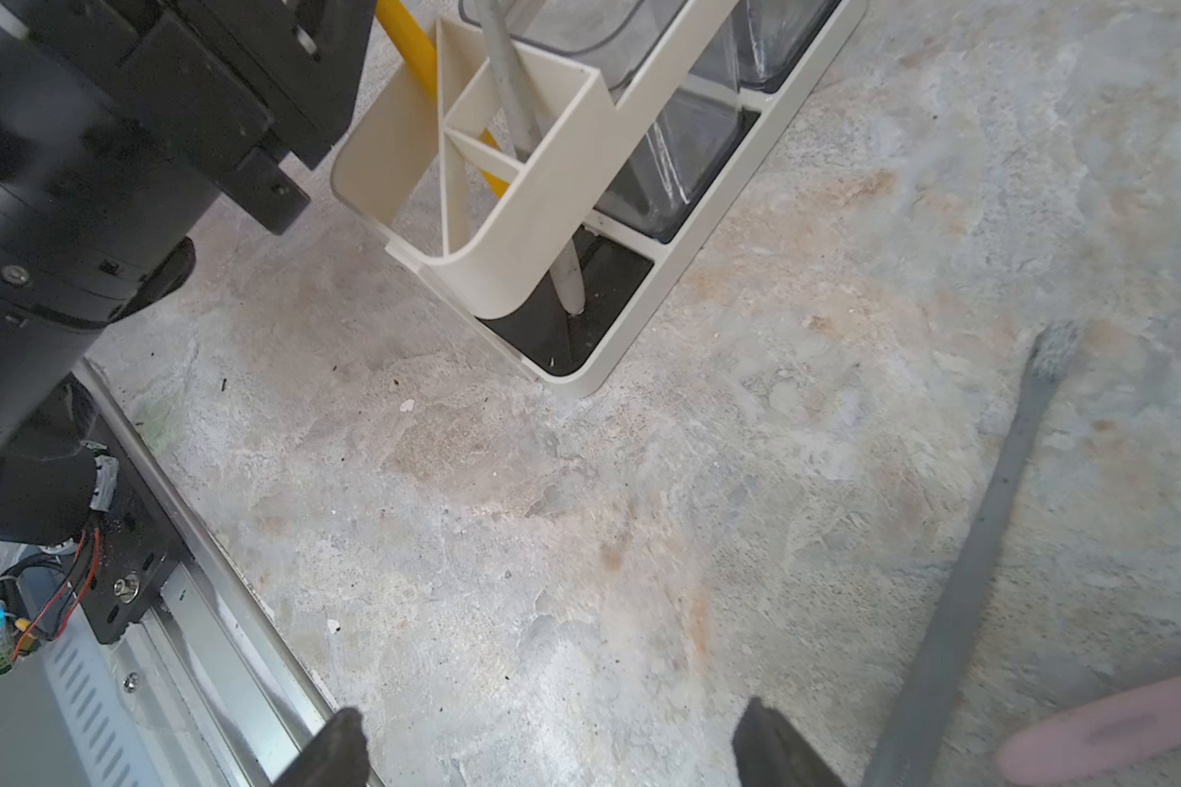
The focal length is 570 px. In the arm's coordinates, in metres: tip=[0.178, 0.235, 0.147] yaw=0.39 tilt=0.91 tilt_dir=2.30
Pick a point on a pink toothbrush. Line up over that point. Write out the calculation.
Pink toothbrush: at (1114, 731)
Spot straight below the gripper: (701, 690)
Offset right in the picture ≈ 0.118 m
Offset up in the picture ≈ -0.007 m
Picture right, in the arm's axes = (cos(yaw), sin(yaw)) = (cos(0.39), sin(0.39)) = (0.925, 0.380)
Picture up, in the arm's axes = (-sin(yaw), cos(yaw)) = (-0.380, 0.925)
Move = offset right × picture right + offset up × picture up = 0.118 × (0.925, 0.380) + (-0.007) × (-0.380, 0.925) = (0.112, 0.038) m
Target = tip + move = (0.178, 0.235) + (0.112, 0.038) = (0.290, 0.273) m
Distance to move = √(0.112² + 0.038²) = 0.118 m
Lined up to begin with (within 0.02 m)? 0.118 ≥ 0.02, so no
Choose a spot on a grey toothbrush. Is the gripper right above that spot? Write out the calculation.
Grey toothbrush: at (912, 739)
Spot straight below the gripper: (701, 690)
Offset right in the picture ≈ 0.067 m
Offset up in the picture ≈ -0.013 m
Picture right, in the arm's axes = (cos(yaw), sin(yaw)) = (cos(0.39), sin(0.39)) = (0.925, 0.380)
Picture up, in the arm's axes = (-sin(yaw), cos(yaw)) = (-0.380, 0.925)
Move = offset right × picture right + offset up × picture up = 0.067 × (0.925, 0.380) + (-0.013) × (-0.380, 0.925) = (0.067, 0.013) m
Target = tip + move = (0.178, 0.235) + (0.067, 0.013) = (0.245, 0.248) m
Distance to move = √(0.067² + 0.013²) = 0.068 m
Lined up (within 0.02 m)? 0.068 ≥ 0.02, so no
